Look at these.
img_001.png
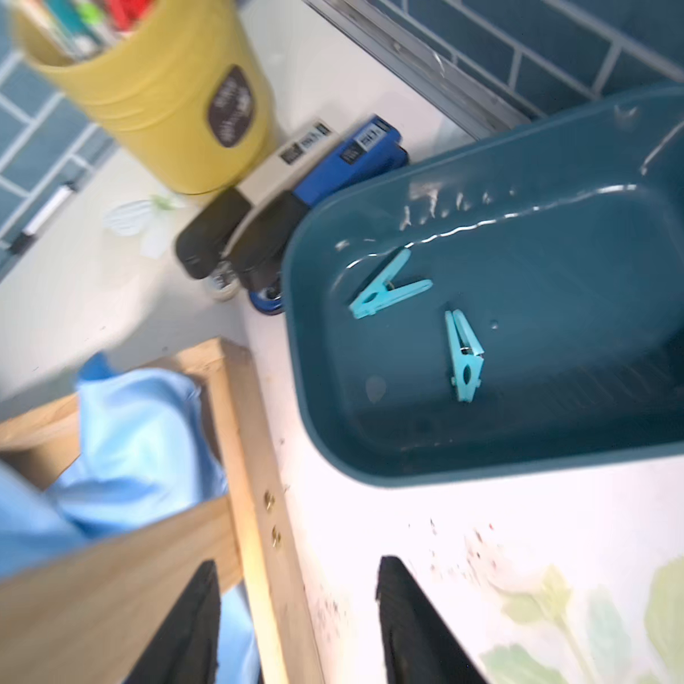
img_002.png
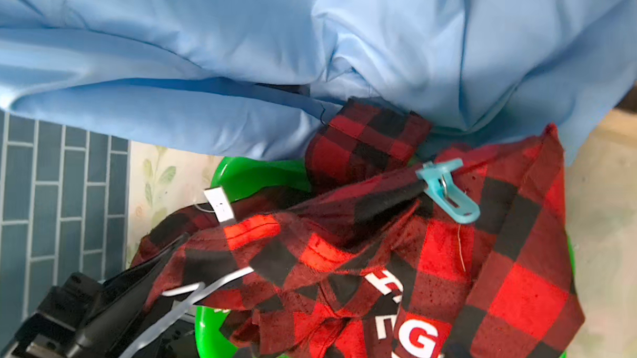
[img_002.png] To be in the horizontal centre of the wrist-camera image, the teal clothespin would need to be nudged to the left.
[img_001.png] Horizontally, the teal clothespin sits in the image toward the right.
